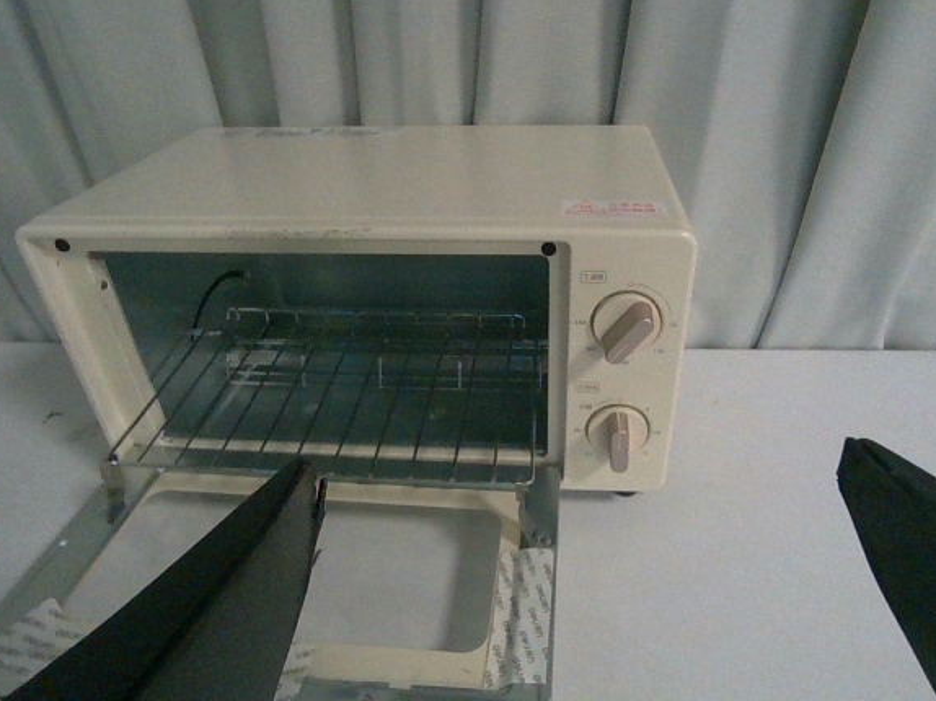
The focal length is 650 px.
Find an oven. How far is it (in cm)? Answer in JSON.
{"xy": [439, 313], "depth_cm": 54.2}
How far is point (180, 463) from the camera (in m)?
0.425
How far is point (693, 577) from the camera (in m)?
0.390
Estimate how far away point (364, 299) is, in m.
0.541
